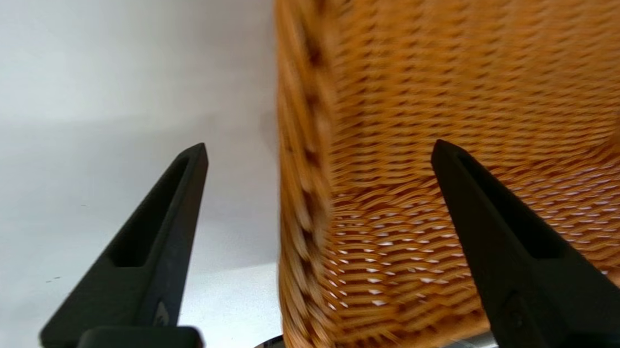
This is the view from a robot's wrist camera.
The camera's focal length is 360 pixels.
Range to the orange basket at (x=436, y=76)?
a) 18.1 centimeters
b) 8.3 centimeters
a
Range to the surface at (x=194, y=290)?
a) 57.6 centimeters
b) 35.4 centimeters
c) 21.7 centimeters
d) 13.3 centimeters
c
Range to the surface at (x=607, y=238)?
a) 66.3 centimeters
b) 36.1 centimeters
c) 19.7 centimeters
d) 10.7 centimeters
c
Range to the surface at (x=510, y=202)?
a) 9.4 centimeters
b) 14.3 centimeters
a
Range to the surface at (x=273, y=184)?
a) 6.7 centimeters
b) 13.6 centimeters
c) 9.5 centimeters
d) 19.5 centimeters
d
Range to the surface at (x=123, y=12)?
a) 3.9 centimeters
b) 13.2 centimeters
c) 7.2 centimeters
b
